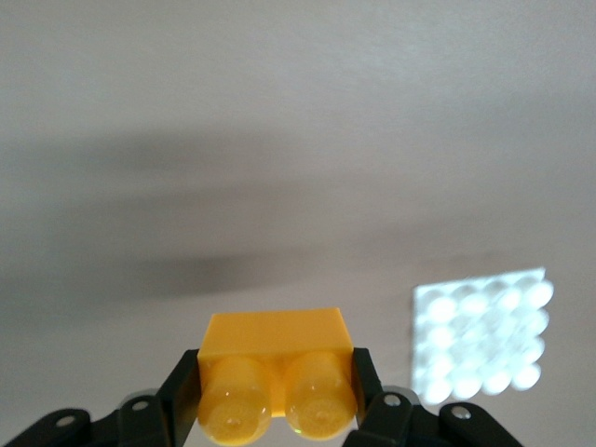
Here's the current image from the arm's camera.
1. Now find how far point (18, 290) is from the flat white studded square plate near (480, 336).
16.6 inches
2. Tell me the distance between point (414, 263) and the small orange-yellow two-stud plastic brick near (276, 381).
8.7 inches
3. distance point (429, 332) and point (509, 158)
7.0 inches
